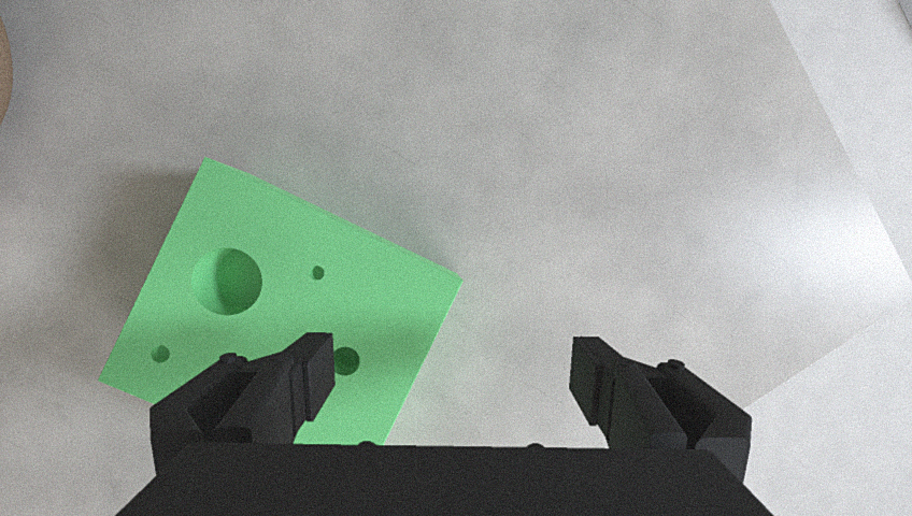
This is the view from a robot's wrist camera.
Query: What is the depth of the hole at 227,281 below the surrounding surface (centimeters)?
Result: 1.9
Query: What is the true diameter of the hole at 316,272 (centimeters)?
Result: 0.7
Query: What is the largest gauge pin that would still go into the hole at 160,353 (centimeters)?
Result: 0.8
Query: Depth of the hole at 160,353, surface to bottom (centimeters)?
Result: 0.4
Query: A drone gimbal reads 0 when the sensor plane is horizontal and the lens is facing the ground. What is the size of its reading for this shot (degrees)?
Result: 5
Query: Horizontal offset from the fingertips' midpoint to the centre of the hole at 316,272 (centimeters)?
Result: 6.7
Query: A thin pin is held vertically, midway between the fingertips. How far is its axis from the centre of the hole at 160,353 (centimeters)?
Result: 12.7
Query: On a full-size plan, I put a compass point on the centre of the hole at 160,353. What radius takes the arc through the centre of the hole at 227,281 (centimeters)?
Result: 4.3
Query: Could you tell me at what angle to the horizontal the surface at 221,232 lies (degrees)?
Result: 0
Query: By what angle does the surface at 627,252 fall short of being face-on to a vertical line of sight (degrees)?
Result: 0
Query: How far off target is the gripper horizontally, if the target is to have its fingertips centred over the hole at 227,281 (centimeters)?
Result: 10.1
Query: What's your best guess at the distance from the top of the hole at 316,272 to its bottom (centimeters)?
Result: 0.4
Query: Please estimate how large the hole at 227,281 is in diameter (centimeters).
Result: 3.0
